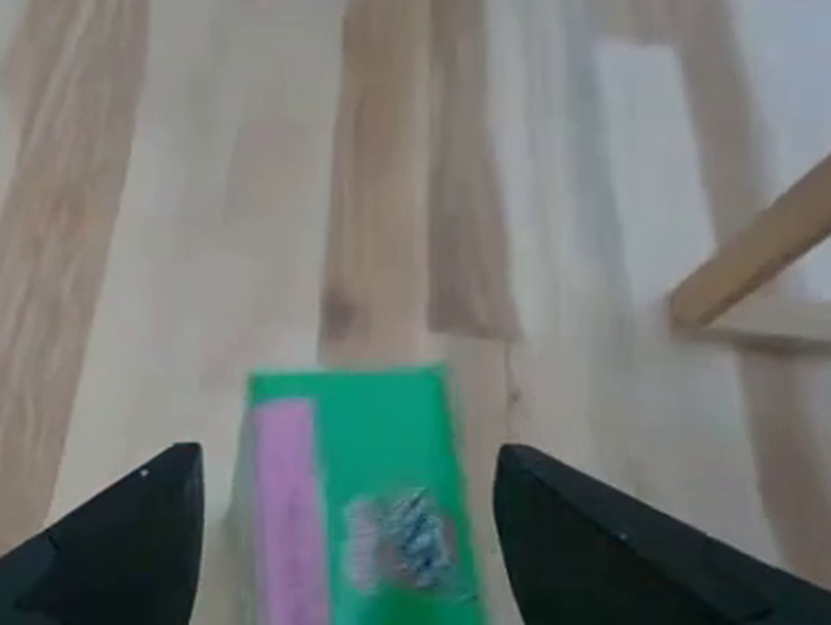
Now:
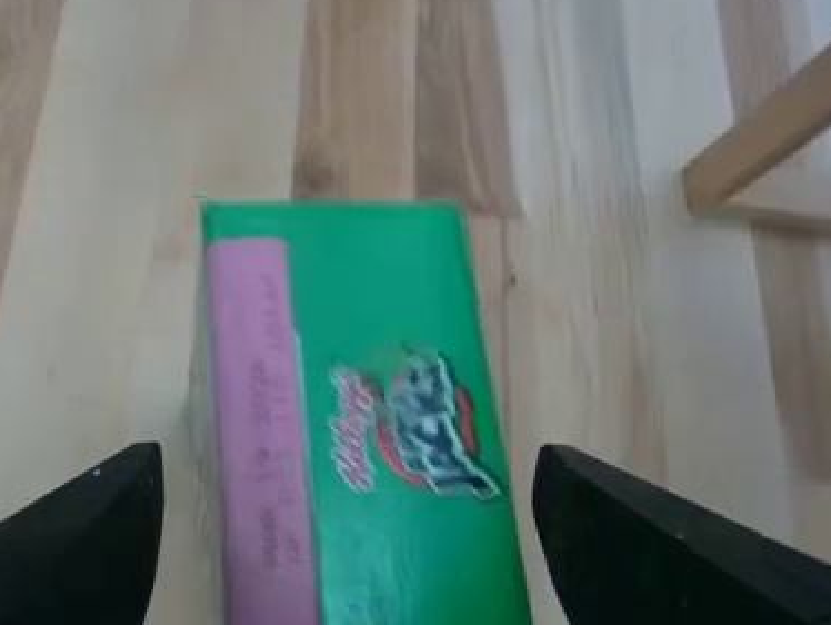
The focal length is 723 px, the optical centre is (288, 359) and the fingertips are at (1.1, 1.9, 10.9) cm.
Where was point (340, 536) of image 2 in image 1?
out of view
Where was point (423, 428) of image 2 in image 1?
[418, 542]
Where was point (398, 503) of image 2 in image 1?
[396, 603]
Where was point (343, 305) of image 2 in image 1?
[357, 451]
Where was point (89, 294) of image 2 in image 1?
[146, 415]
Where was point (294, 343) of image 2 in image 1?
[318, 479]
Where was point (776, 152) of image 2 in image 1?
[752, 279]
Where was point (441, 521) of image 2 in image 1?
[428, 616]
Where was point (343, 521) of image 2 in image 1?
[353, 618]
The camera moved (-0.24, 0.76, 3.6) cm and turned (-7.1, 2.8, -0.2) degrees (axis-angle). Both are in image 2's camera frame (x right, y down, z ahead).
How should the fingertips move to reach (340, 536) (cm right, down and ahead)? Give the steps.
Match in image 1: out of view, so can't triangulate
Depth ~ 9.1 cm
Right of the camera = (x - centre x) * depth / focal length = (340 - 288) * 9.1 / 723 = 0.7 cm
Down from the camera = (y - centre y) * depth / focal length = (536 - 359) * 9.1 / 723 = 2.2 cm
Offset = (right, down, depth) - fingertips = (0.7, 2.2, 9.1) - (1.1, 1.9, 10.9) = (-0.4, 0.3, -1.8) cm
Between the fingers? yes
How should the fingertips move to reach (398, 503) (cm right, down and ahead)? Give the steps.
Match in image 1: (396, 603)
Lens distortion: small
Without the rotation = (396, 603) rotated by (7.1, -2.8, 0.2) degrees = (356, 506)
Shift in x = 356 - 398 = -42 px
Pixels from centre = 356 - 288 = 68 px
Depth = (focal length * move right - pixels from centre * move ahead) / shift = (723 * (-0.24) - 68 * 3.6) / (-42) = (-173.52 - 244.8) / (-42) = -418.32 / (-42) = 10.0 cm
Right of the camera = (x - centre x) * depth / focal length = (398 - 288) * 10.0 / 723 = 1.5 cm
Down from the camera = (y - centre y) * depth / focal length = (503 - 359) * 10.0 / 723 = 2.0 cm
Offset = (right, down, depth) - fingertips = (1.5, 2.0, 10.0) - (1.1, 1.9, 10.9) = (0.4, 0.1, -0.9) cm
Between the fingers? yes
